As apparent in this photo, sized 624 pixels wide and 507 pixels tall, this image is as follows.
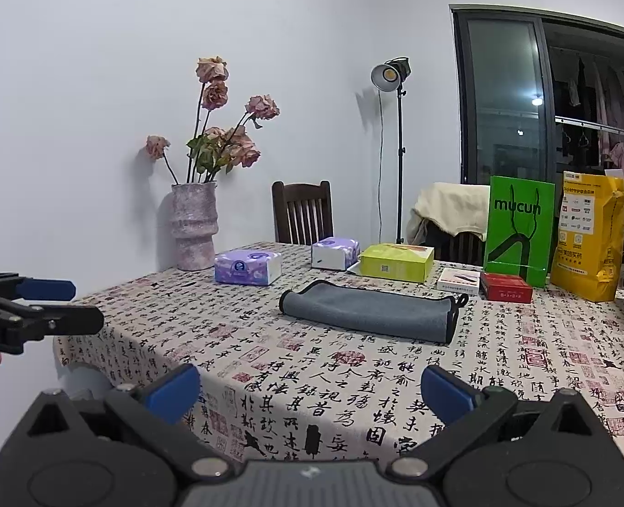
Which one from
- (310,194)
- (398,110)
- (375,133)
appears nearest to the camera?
(310,194)

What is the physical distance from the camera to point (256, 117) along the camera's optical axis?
99.6cm

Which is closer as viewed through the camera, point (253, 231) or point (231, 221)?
point (231, 221)

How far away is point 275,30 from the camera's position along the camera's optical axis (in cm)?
122.9

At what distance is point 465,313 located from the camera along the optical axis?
0.58 metres

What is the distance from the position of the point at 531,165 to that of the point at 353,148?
4.089 feet

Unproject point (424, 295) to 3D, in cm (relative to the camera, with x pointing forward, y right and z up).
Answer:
(69.3, 23.9, -8.6)

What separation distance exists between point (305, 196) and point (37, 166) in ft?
3.65

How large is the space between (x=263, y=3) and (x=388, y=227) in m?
1.51

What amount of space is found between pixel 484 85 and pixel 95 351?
253.9 cm

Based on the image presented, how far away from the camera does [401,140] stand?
2130 millimetres

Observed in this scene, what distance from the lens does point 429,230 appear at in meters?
1.64

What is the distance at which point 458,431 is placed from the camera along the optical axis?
63mm

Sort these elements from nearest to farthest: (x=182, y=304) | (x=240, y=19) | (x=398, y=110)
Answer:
(x=182, y=304)
(x=240, y=19)
(x=398, y=110)

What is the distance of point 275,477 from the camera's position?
0.161 ft

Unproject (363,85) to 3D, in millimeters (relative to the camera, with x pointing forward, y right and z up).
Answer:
(2012, 329, 1097)

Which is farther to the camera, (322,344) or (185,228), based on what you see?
(185,228)

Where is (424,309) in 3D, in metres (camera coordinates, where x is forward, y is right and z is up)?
(0.561, 0.194, -0.095)

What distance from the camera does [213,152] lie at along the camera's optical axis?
0.85m

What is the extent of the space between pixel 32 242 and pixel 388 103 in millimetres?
2027

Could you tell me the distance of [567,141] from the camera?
2237 mm

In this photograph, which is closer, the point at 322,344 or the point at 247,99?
the point at 322,344

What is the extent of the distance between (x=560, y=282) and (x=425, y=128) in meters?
1.64
